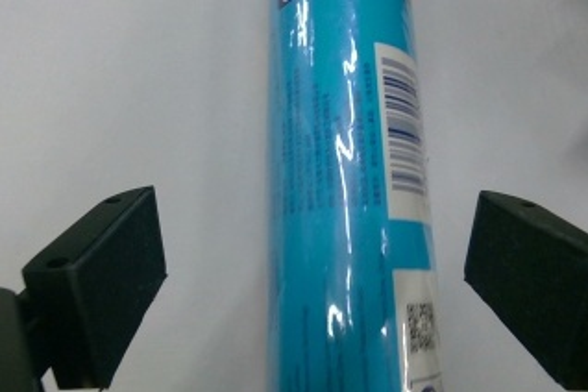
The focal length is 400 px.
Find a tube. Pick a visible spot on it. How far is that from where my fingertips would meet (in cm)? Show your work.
Where the fingertips would meet: at (324, 229), depth ≈ 11.2 cm
Tube: at (350, 230), depth ≈ 12.1 cm
Forward = object depth - fingertip depth = 12.1 - 11.2 = 0.9 cm
Right of the fingertips ≈ 0.9 cm
Down from the fingertips ≈ 0.0 cm
Straight-line distance = √(forward² + right² + down²) = √(0.9² + 0.9² + 0.0²) = 1.3 cm
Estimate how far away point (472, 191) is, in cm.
18.3
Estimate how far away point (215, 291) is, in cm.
17.3
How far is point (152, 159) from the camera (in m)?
0.186
